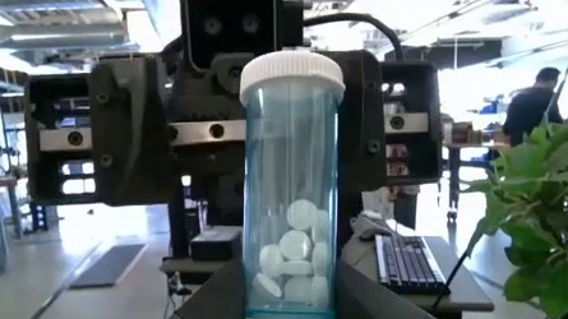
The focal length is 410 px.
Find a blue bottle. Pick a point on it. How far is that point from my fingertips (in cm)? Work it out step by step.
Where the fingertips would meet: pixel (285, 287), depth ≈ 11.0 cm
Blue bottle: pixel (291, 190), depth ≈ 9.7 cm
Forward = object depth − fingertip depth = 9.7 − 11.0 = -1.3 cm
Right of the fingertips ≈ 0.0 cm
Down from the fingertips ≈ -2.5 cm
Distance = √(forward² + right² + down²) = √((-1.3)² + 0.0² + (-2.5)²) = 2.8 cm
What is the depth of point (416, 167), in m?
0.193
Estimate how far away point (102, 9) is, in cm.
499.7
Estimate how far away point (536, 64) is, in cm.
469.4
